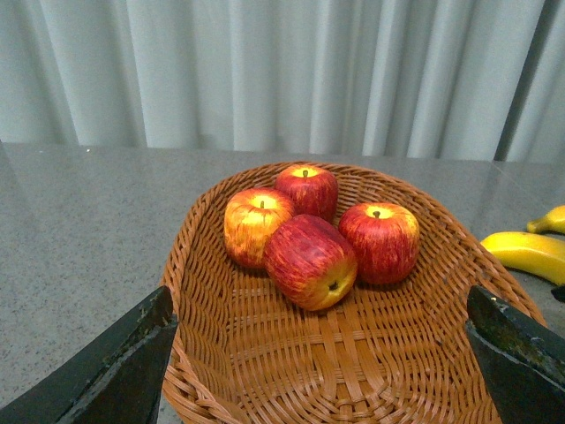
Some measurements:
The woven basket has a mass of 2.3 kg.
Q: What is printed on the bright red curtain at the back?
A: The curtain at the back is pale grey, not bright red, and it has no print on it.
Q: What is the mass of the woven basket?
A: The woven basket has a mass of 2.3 kg.
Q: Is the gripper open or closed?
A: The gripper is open, with its two fingers spread wide apart.
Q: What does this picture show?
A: A woven basket with red and yellow apples in it sits on a grey surface between two dark gripper fingers, with yellow bananas off to the right and a pale curtain behind.
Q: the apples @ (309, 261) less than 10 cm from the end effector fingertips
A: No
